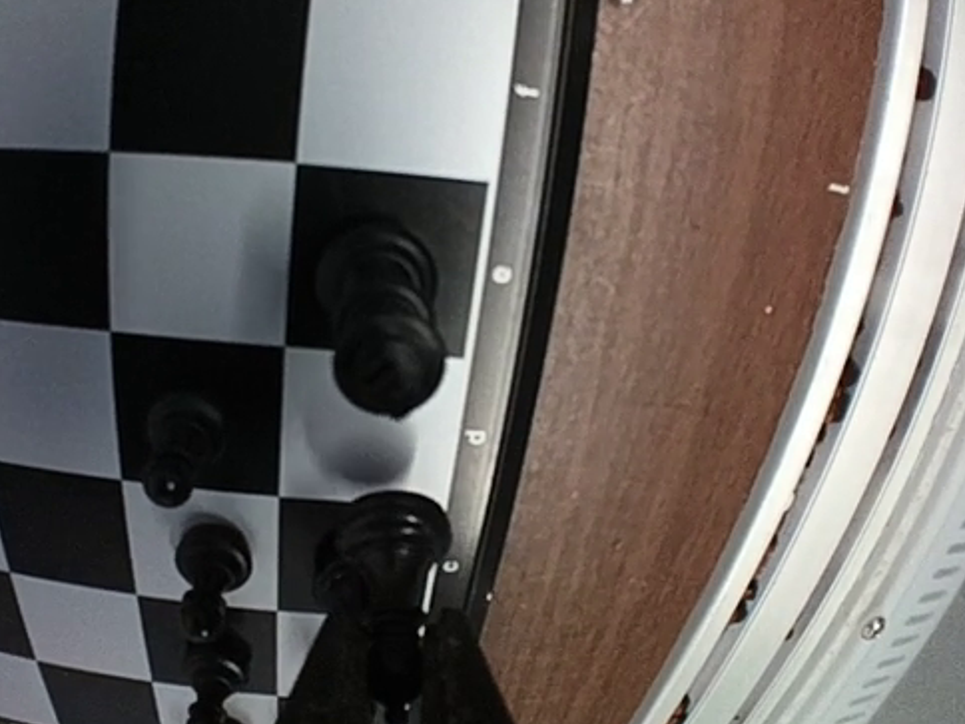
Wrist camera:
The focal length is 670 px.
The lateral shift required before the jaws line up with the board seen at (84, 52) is 5.1 centimeters left.
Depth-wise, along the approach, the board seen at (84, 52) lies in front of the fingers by 4.1 centimeters.
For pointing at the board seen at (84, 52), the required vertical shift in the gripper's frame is up.
